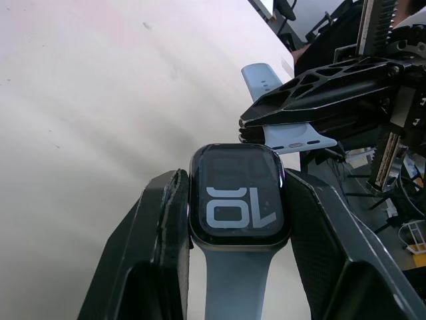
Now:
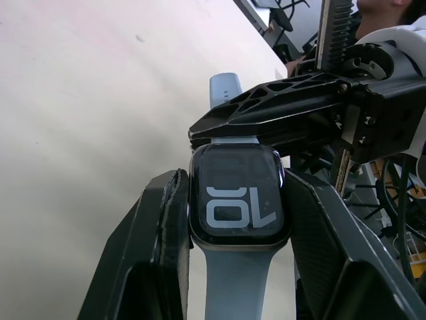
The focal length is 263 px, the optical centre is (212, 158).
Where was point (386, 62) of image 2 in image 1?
out of view
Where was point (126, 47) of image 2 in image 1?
[135, 34]
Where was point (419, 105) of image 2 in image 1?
out of view
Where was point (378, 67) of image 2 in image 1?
out of view
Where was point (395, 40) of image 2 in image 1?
out of view
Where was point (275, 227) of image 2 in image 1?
on the gripper
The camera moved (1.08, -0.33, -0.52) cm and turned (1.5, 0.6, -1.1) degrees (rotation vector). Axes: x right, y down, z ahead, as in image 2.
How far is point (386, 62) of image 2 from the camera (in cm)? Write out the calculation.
Same point in image 1: out of view, so can't triangulate
Estimated depth ≈ 12.6 cm
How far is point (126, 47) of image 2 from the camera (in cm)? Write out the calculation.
Same point in image 1: (135, 34)
Lens distortion: small
With the camera's turn undone = (135, 34) rotated by (-1.5, -0.6, 1.1) degrees = (135, 40)
Disparity in x = 135 - 126 = 9 px, too small to triangulate
Estimated depth ≈ 25.1 cm
